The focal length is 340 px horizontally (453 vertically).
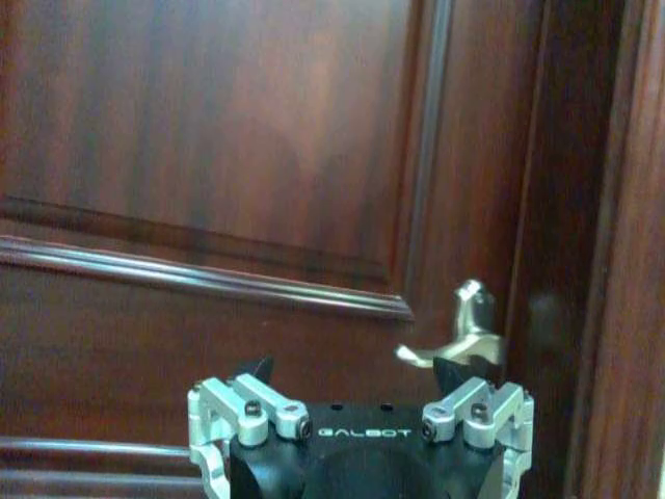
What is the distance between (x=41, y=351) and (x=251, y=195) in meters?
0.22

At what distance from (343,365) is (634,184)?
289mm

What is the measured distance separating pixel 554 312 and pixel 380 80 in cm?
24.8

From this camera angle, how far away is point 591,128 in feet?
1.03

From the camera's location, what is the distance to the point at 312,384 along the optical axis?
1.164 ft

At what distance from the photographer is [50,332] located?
1.010ft

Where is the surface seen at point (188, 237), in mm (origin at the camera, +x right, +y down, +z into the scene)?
(-147, -10, 327)

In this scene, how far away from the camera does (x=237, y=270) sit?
1.106 ft

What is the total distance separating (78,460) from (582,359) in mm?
473

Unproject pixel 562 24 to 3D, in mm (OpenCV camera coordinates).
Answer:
(235, -180, 355)

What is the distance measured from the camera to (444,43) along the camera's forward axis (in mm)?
365

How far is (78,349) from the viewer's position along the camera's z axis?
1.026 feet

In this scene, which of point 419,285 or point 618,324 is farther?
point 419,285

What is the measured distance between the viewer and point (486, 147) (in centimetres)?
37.9

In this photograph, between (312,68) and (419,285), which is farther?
(419,285)

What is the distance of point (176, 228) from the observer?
325 mm

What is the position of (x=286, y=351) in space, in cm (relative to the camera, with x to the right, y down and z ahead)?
(-5.5, 7.7, 34.8)

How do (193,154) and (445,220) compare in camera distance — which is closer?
(193,154)

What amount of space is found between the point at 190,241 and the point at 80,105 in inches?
5.19

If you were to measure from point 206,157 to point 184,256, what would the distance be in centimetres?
7.5

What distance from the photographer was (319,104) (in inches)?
13.58
